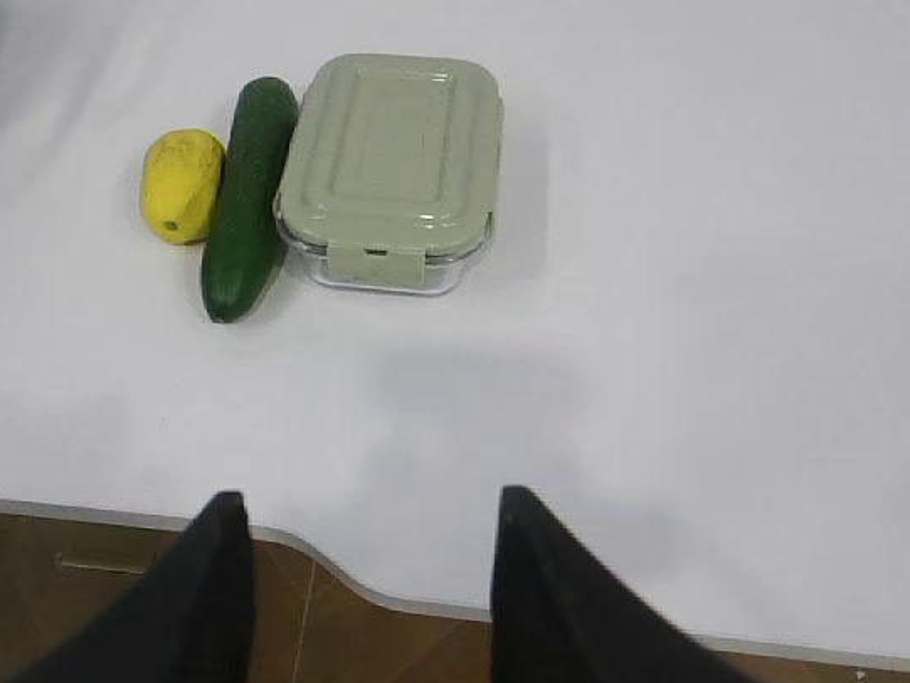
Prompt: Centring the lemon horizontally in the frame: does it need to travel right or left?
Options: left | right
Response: right

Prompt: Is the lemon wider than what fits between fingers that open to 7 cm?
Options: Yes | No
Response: No

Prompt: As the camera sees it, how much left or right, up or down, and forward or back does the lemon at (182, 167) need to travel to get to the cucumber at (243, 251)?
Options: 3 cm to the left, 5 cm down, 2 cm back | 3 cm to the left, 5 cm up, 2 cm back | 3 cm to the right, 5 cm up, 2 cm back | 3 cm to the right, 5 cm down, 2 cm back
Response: 3 cm to the right, 5 cm down, 2 cm back

